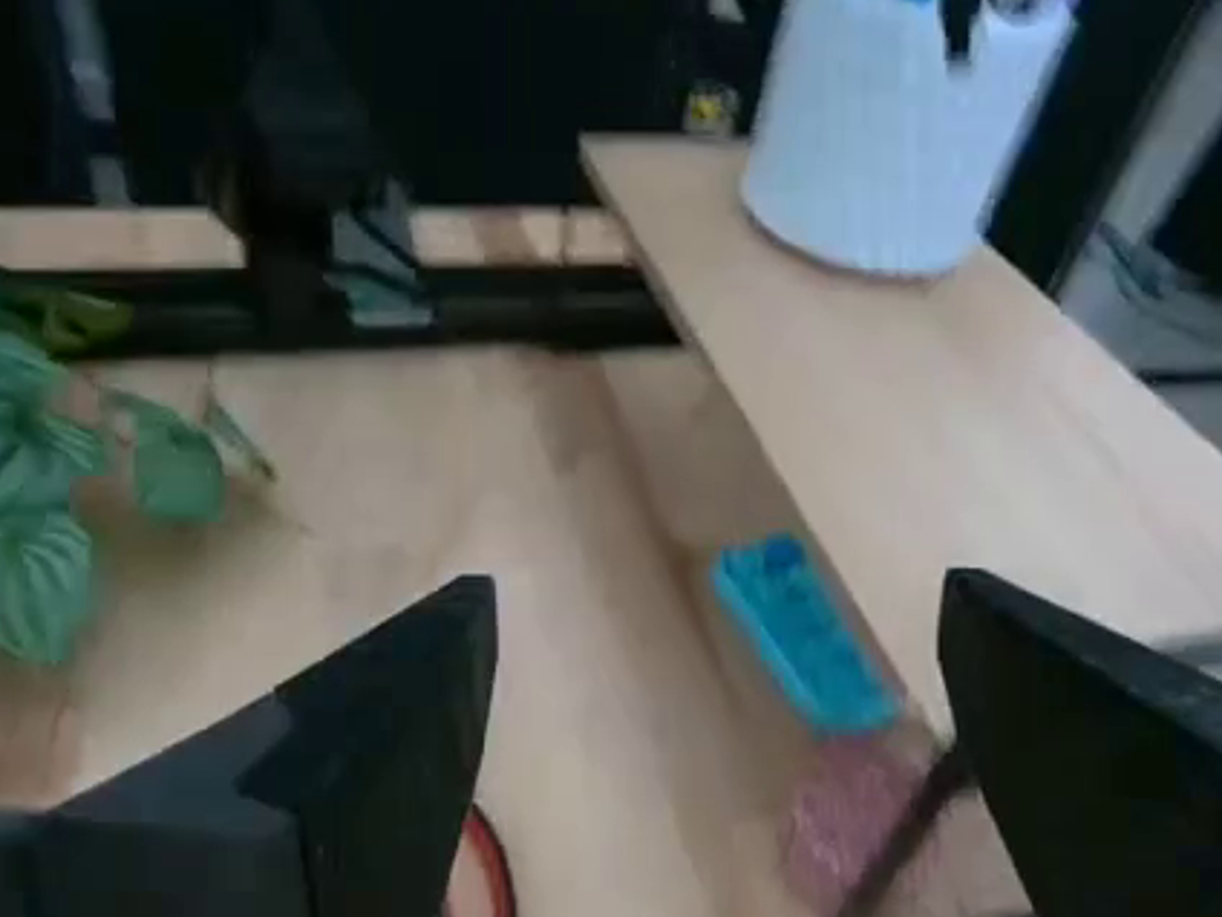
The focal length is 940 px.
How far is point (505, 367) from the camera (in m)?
0.598
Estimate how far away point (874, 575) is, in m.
0.294
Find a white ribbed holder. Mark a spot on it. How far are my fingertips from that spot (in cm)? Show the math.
Where the fingertips would meet: pixel (718, 607), depth: about 10.9 cm
White ribbed holder: pixel (883, 96), depth: about 39.4 cm
Ahead = object depth - fingertip depth = 39.4 - 10.9 = 28.5 cm
Right of the fingertips: about 9.8 cm
Down from the fingertips: about -16.7 cm
Straight-line distance = sqrt(ahead^2 + right^2 + down^2) = sqrt(28.5^2 + 9.8^2 + (-16.7)^2) = 34.5 cm
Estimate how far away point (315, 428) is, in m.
0.527
